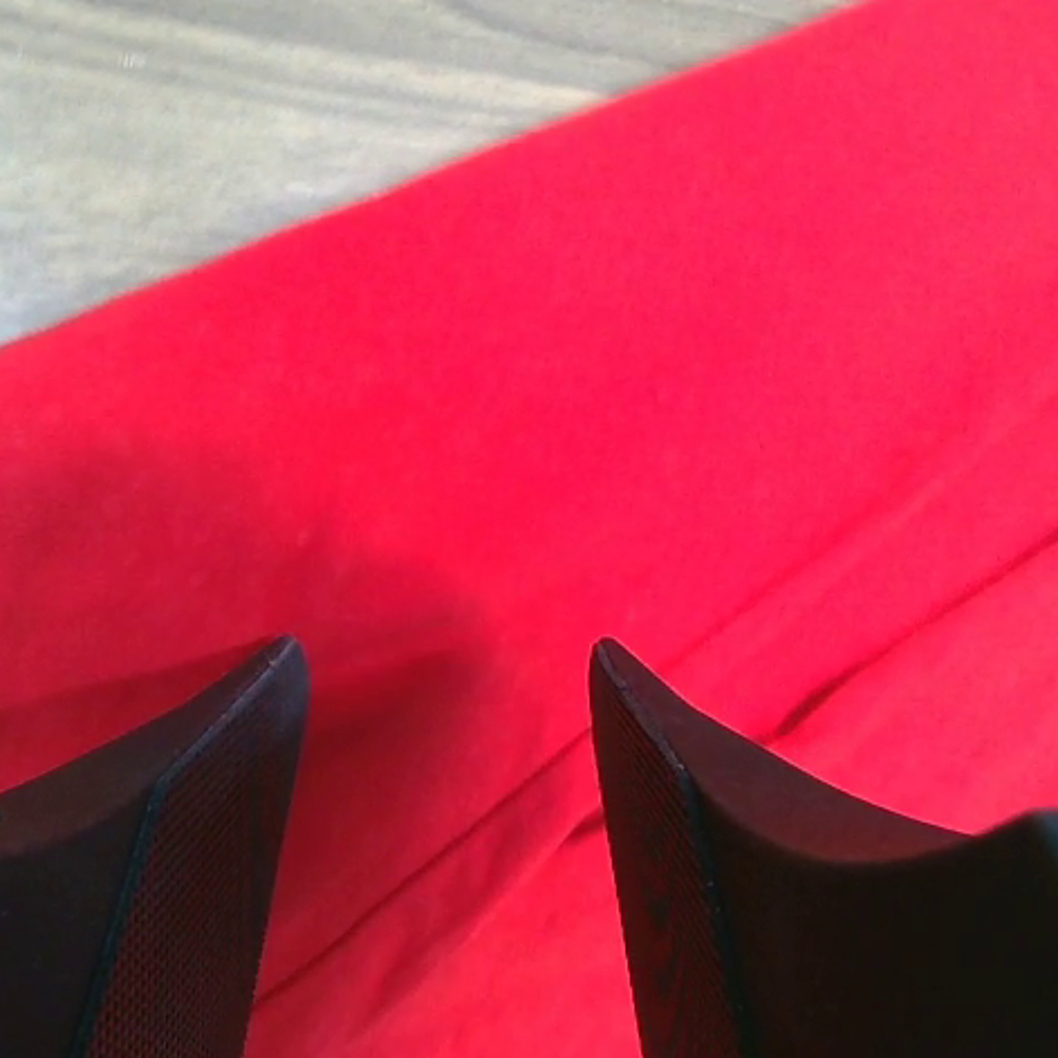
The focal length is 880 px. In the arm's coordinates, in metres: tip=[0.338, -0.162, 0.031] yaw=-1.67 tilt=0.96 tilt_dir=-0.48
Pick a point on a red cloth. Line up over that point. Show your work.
Red cloth: at (745, 375)
Spot straight below the gripper: (413, 651)
Error right in the image ≈ 0.078 m
Error up in the image ≈ 0.056 m
Image right, in the arm's axes = (cos(yaw), sin(yaw)) = (cos(-1.67), sin(-1.67)) = (-0.099, -0.995)
Image up, in the arm's axes = (-sin(yaw), cos(yaw)) = (0.995, -0.099)
Move = error right × image right + error up × image up = 0.078 × (-0.099, -0.995) + 0.056 × (0.995, -0.099) = (0.048, -0.083) m
New position = tip + move = (0.338, -0.162) + (0.048, -0.083) = (0.386, -0.245) m
Length of the move = √(0.048² + (-0.083)²) = 0.096 m
Lined up already (within 0.02 m)? 0.096 ≥ 0.02, so no
